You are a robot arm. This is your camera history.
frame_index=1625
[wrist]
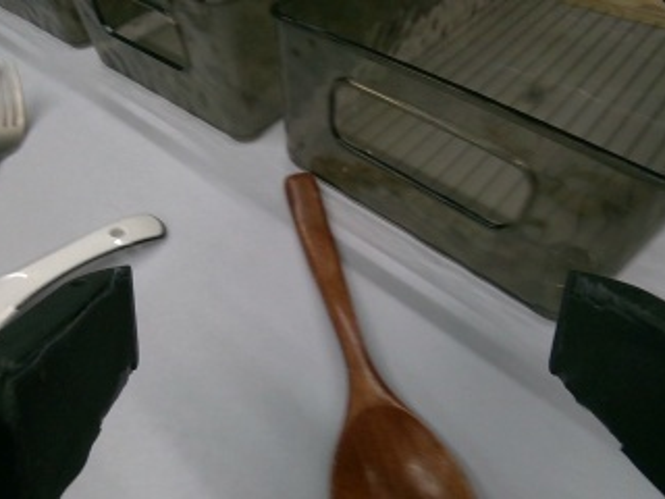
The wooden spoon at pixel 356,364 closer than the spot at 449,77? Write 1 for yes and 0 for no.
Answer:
1
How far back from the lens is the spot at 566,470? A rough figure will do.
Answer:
15 centimetres
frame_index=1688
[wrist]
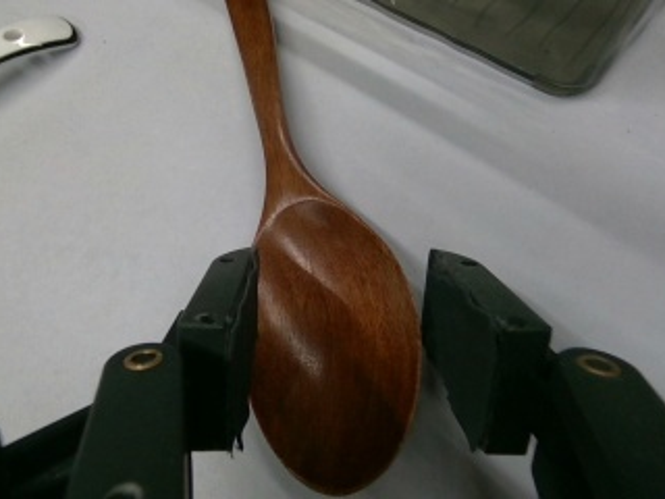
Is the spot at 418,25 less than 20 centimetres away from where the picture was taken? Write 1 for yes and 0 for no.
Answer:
1
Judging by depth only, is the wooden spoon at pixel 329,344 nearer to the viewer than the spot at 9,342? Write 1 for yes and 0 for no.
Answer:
1
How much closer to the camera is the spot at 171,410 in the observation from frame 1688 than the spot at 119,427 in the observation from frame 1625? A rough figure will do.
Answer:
10 centimetres
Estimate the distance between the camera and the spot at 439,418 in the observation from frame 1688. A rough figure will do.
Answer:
10 centimetres
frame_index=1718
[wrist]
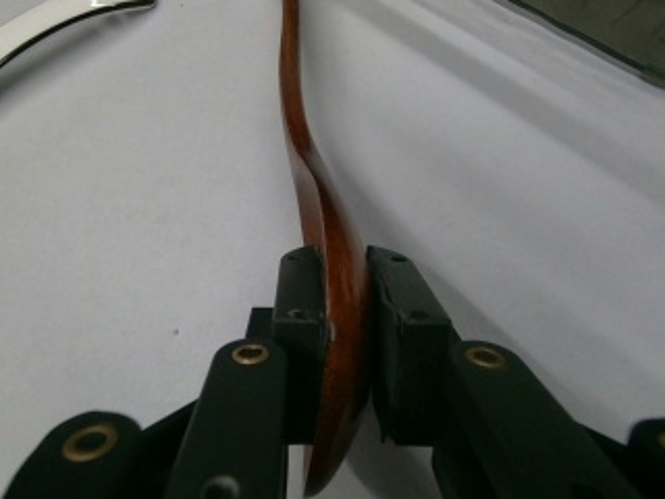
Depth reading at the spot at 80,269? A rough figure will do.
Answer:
13 centimetres
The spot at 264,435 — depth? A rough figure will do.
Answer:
5 centimetres
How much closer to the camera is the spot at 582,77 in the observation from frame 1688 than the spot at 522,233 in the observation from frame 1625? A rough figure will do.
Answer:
3 centimetres
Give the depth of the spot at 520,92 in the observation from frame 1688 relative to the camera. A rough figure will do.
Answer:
13 centimetres
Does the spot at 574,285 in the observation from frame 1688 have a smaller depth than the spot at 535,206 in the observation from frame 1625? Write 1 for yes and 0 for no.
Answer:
1
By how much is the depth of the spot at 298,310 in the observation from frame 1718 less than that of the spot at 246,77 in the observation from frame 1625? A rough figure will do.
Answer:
14 centimetres
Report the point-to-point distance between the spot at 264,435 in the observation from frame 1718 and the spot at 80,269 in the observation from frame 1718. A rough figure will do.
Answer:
10 centimetres
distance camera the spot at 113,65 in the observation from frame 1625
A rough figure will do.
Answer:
29 centimetres
